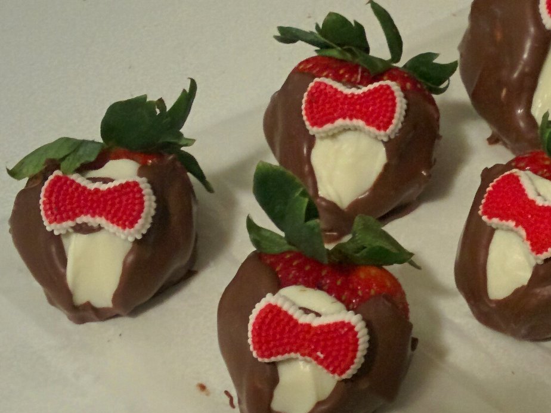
Quick one: depth of the green calyx seen at (124, 133), in millimetres? 230 millimeters
Check whether the width of the chocolate covered strawberry seen at (110, 211) is under 20 millimeters. (Y/N) N
how far is it the green calyx seen at (124, 133) to the chocolate covered strawberry seen at (110, 211)
Give it in millimetres. 18 millimeters
